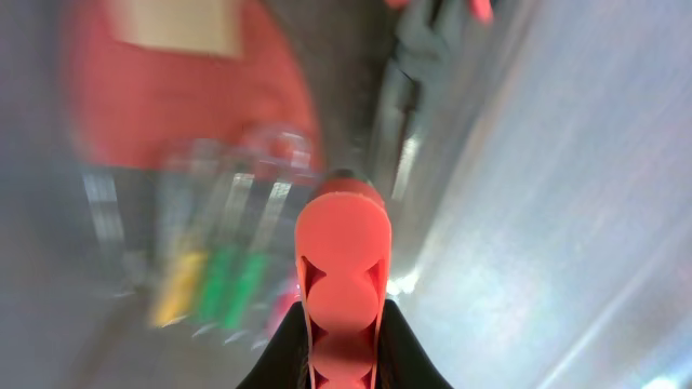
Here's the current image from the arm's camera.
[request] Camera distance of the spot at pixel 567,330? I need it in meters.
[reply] 0.218m.
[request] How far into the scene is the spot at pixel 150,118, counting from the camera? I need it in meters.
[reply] 0.147m.
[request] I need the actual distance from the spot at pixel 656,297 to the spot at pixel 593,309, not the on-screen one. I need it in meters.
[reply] 0.034m.
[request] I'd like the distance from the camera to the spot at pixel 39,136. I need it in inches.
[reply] 6.3in.
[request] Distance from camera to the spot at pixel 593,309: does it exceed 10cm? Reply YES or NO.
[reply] YES.
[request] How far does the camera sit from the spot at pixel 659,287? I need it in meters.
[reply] 0.197m.
